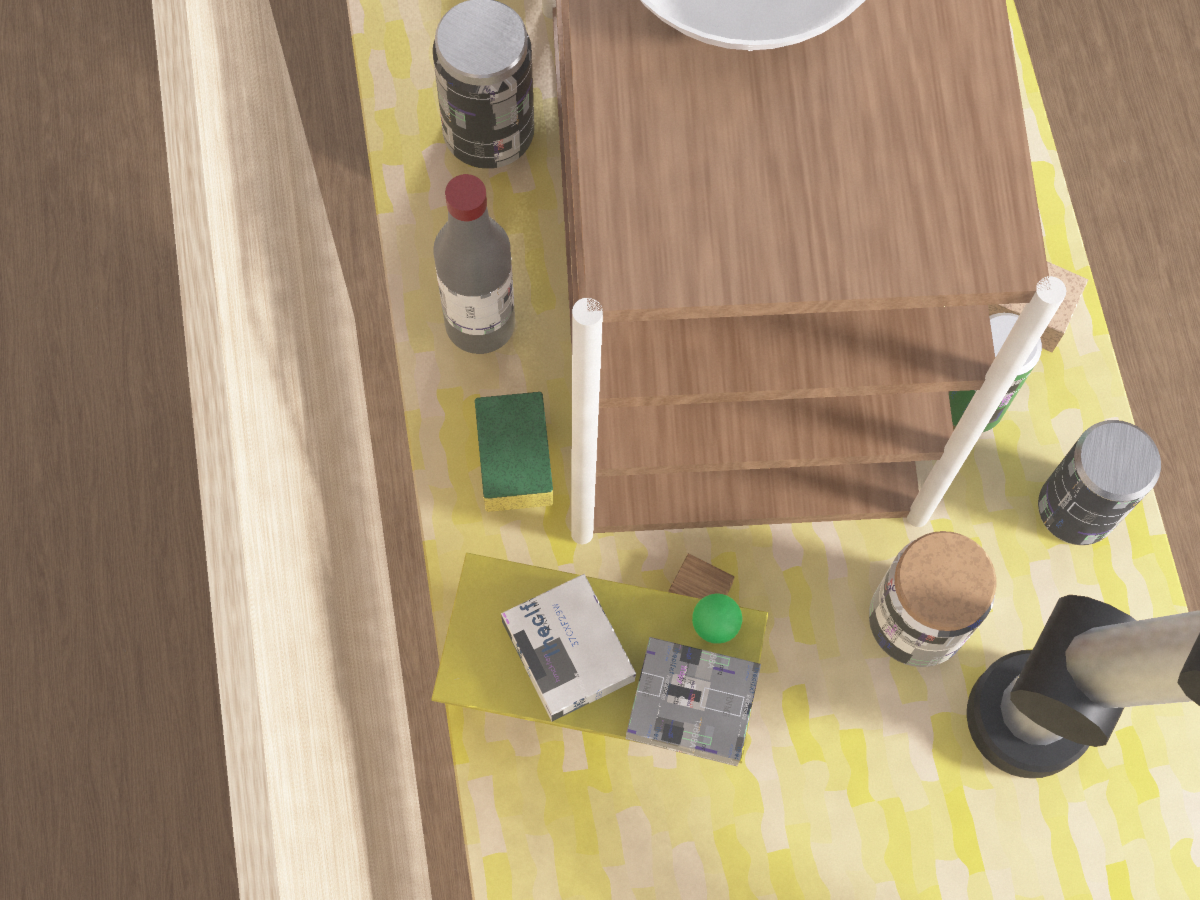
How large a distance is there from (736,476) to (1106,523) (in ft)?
0.963

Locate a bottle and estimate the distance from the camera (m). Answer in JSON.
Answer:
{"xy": [474, 270], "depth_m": 1.390}

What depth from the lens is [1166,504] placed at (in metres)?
2.440

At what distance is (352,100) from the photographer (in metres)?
2.631

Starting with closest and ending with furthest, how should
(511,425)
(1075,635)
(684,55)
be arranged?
(684,55)
(1075,635)
(511,425)

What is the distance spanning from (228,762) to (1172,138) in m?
2.071

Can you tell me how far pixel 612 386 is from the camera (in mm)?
1201

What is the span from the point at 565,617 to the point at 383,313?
125.6 centimetres

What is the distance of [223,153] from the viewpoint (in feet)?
3.859

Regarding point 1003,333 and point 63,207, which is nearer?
point 1003,333

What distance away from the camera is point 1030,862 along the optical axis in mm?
1394

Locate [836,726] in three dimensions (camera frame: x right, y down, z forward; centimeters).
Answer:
(18.6, 21.8, 142.7)

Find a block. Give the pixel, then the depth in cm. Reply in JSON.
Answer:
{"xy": [700, 579], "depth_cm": 143.6}

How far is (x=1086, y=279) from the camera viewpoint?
1.518 m

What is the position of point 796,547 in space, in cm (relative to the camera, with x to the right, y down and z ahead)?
(16.0, 7.9, 147.7)

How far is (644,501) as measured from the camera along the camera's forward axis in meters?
1.470

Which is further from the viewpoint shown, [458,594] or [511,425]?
[511,425]

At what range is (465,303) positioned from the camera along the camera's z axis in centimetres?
143.6

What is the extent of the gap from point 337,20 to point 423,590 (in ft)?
2.898
